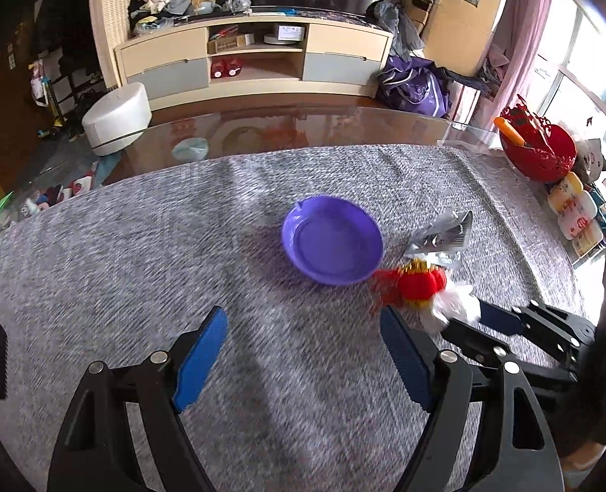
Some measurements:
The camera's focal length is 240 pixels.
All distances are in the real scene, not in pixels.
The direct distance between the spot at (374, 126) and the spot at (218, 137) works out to 215 mm.
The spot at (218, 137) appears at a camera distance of 255 mm.
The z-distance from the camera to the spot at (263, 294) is 160 mm.
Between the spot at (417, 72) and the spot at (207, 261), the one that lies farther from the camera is the spot at (417, 72).
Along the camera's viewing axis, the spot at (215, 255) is 172 mm out.
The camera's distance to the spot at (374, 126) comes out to 305 mm.
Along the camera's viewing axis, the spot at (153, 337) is 134 mm out.
